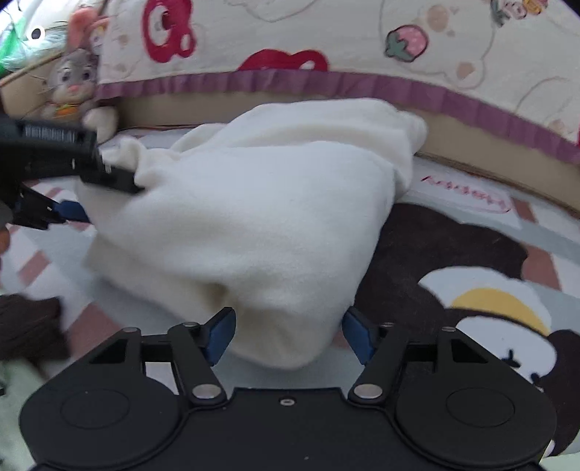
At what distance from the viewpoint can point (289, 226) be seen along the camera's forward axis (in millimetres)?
132

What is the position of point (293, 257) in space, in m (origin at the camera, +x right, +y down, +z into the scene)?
(0.002, 0.010, 0.124)

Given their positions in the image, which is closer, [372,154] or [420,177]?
[372,154]

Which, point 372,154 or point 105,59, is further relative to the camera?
point 105,59

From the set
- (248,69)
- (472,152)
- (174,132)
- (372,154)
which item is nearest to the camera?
(372,154)

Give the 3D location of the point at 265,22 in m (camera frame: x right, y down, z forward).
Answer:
(-0.044, -0.393, 0.388)

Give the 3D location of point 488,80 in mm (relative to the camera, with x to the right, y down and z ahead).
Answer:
(319, -256, 297)

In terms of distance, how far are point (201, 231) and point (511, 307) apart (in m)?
0.273

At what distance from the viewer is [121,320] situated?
0.203 meters

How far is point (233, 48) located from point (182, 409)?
22.64 inches

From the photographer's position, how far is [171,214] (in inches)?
5.93

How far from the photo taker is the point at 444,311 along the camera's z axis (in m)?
0.198

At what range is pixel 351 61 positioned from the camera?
385 millimetres

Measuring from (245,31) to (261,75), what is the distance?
9.9cm

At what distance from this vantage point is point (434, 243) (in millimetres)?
263

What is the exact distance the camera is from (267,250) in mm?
126

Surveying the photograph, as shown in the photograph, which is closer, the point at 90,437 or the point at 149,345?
the point at 90,437

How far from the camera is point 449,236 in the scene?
271 millimetres

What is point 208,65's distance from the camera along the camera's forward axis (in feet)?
1.575

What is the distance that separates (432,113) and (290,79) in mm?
257

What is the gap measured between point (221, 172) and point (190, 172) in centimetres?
2.1

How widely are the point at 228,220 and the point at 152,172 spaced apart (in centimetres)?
7.1

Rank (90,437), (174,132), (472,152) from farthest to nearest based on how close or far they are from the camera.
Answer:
(174,132) > (472,152) > (90,437)
